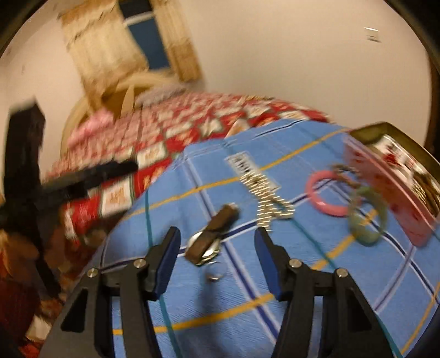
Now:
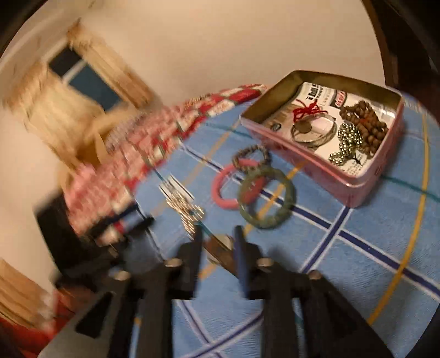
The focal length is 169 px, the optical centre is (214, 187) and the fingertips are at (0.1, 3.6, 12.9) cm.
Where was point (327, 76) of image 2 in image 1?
[407, 138]
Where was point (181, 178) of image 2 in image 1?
[260, 161]
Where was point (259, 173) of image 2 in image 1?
[364, 192]
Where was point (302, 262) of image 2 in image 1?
[390, 280]
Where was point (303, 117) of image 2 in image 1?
[389, 162]
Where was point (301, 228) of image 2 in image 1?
[390, 252]
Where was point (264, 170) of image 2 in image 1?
[370, 191]
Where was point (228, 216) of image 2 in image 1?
[327, 221]
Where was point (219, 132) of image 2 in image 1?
[304, 136]
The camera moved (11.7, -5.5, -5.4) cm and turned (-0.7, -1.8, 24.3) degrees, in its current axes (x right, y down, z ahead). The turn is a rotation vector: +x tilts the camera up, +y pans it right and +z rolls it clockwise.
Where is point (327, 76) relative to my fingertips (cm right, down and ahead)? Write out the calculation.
Match in image 1: (407, 138)
Lens distortion: too large to triangulate
Estimated depth ≈ 16.9 cm
Right of the camera ≈ 17.0 cm
Down from the camera ≈ -16.9 cm
Offset = (right, down, depth) − fingertips = (17.0, -16.9, 16.9) − (0.1, 3.6, 12.9) = (16.9, -20.5, 4.0) cm
Is that point where the fingertips would close? no
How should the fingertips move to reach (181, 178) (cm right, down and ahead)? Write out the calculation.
Match in image 1: (260, 161)
Lens distortion: small
Corrected for the turn = (260, 161) rotated by (0.7, 1.8, -24.3) degrees = (250, 141)
Parallax in x = 250 − 181 = 69 px
Pixels from centre = 250 − 214 = 36 px
Depth = (focal length × move right − pixels from centre × move ahead) ÷ parallax = (169 × 11.7 − 36 × (-5.4)) ÷ 69 = (1977.3 − (-194.4)) ÷ 69 = 2171.7 ÷ 69 = 31.5 cm
Right of the camera ≈ -6.3 cm
Down from the camera ≈ -1.8 cm
Offset = (right, down, depth) − fingertips = (-6.3, -1.8, 31.5) − (0.1, 3.6, 12.9) = (-6.4, -5.4, 18.6) cm
Is that point where the fingertips would close? no
